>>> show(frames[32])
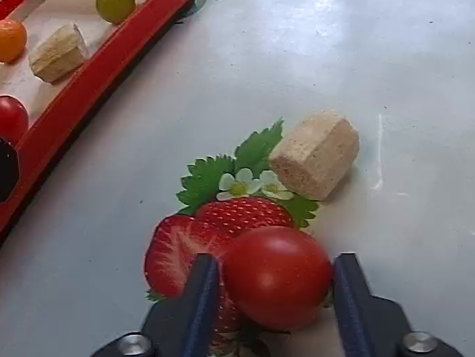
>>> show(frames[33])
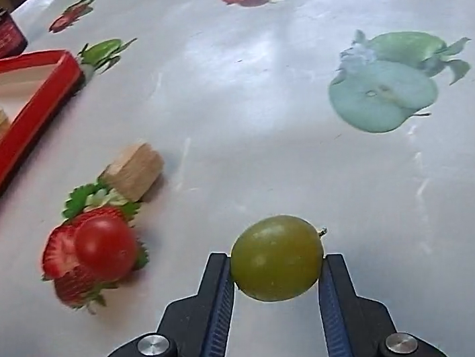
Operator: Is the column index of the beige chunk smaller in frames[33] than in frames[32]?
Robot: yes
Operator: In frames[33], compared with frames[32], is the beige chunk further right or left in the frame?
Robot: left
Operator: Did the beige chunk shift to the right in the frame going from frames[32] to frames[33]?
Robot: no
